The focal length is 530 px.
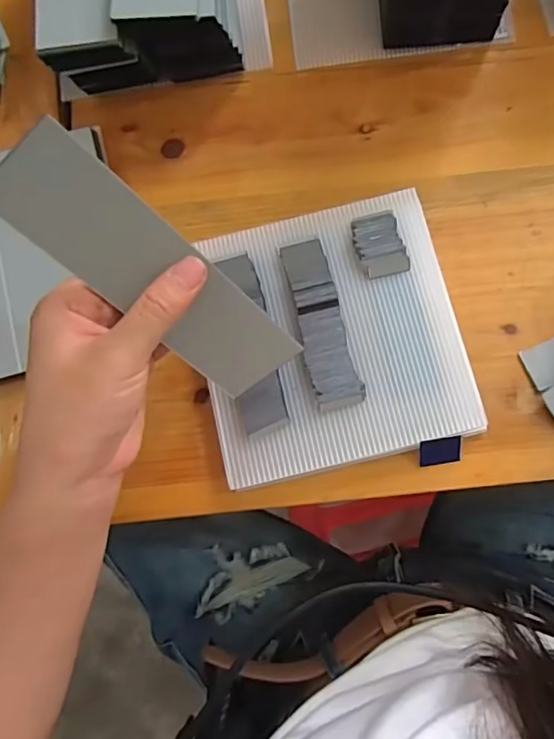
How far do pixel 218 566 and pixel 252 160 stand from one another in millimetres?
427

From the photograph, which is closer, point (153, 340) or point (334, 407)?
point (153, 340)

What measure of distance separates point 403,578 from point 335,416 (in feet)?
0.74

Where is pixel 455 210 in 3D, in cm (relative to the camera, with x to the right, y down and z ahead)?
(12.1, -10.9, 34.3)

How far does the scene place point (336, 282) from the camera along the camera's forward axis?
1.079ft

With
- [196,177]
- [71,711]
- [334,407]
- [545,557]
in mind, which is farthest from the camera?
[71,711]

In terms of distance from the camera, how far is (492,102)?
1.144 ft

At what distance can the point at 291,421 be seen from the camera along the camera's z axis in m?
0.33

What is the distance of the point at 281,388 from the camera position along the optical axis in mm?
330

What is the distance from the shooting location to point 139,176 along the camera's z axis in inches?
14.46

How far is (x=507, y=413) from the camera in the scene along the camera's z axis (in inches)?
12.90

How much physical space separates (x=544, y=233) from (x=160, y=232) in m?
0.25

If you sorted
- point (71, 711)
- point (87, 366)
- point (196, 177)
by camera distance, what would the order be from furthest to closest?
point (71, 711) → point (196, 177) → point (87, 366)

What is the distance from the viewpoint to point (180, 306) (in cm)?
24.4

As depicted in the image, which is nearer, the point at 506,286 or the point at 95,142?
the point at 506,286

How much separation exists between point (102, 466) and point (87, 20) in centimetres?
27.4

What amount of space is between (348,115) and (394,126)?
1.34 inches

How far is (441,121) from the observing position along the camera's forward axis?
0.35m

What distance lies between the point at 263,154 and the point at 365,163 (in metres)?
0.07

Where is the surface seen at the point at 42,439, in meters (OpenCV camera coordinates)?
(-0.101, 0.029, 0.243)

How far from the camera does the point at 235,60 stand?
1.165ft

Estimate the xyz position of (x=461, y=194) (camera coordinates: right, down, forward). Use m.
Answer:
(0.127, -0.121, 0.344)

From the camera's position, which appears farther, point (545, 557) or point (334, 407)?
point (545, 557)
